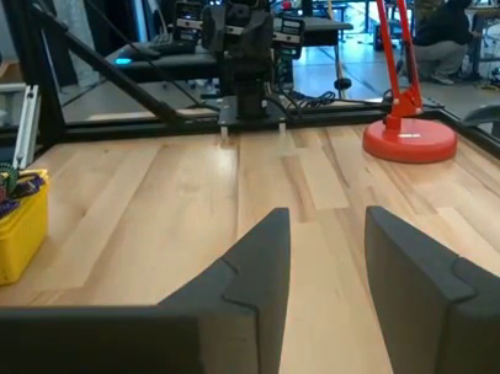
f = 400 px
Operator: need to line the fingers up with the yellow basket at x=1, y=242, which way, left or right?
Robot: left
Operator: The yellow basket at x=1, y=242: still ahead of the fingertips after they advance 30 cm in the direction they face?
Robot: no
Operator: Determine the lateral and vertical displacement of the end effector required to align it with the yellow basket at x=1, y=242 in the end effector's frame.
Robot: left: 25.9 cm / down: 13.3 cm
